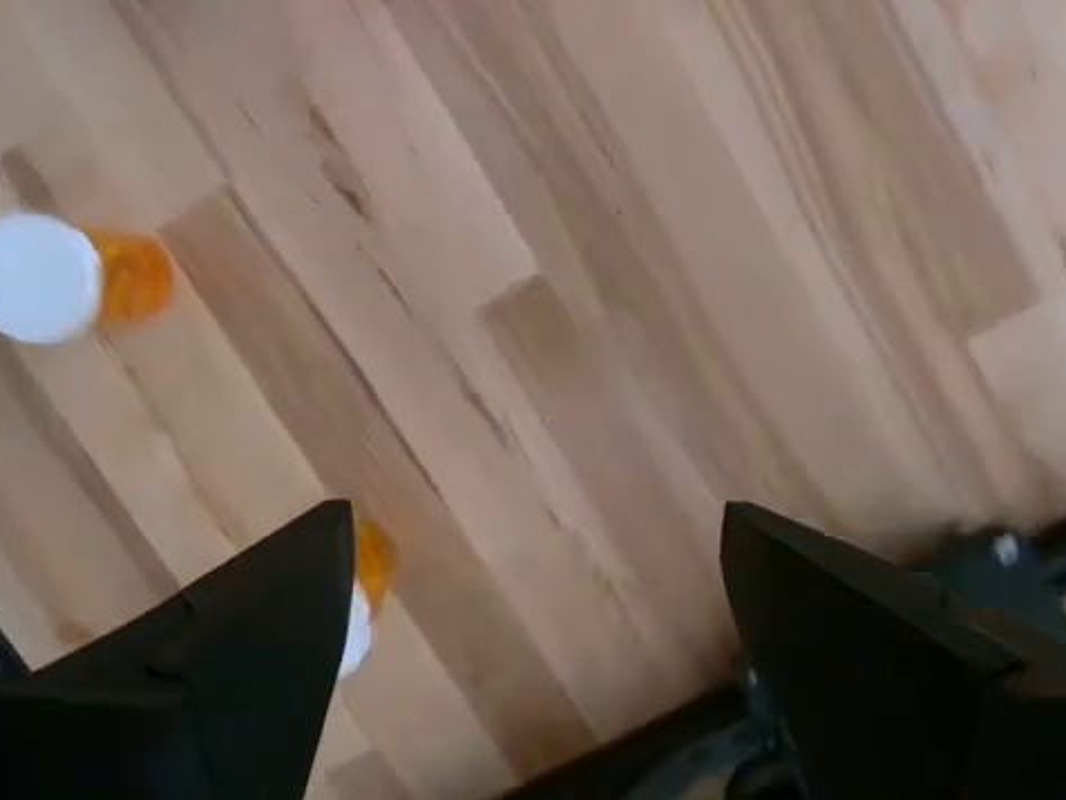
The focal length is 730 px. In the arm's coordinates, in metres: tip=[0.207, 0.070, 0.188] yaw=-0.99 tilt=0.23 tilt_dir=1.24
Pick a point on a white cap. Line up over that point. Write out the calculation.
White cap: at (32, 258)
Where the gripper would land: (572, 362)
Error right in the picture ≈ -0.187 m
Error up in the picture ≈ 0.043 m
Picture right, in the arm's axes = (cos(yaw), sin(yaw)) = (cos(-0.99), sin(-0.99)) = (0.549, -0.836)
Picture up, in the arm's axes = (-sin(yaw), cos(yaw)) = (0.836, 0.549)
Move = error right × picture right + error up × picture up = -0.187 × (0.549, -0.836) + 0.043 × (0.836, 0.549) = (-0.067, 0.180) m
Goal = tip + move = (0.207, 0.070) + (-0.067, 0.180) = (0.140, 0.250) m
Length of the move = √((-0.067)² + 0.180²) = 0.192 m
Lined up to begin with (within 0.02 m)? 0.192 ≥ 0.02, so no
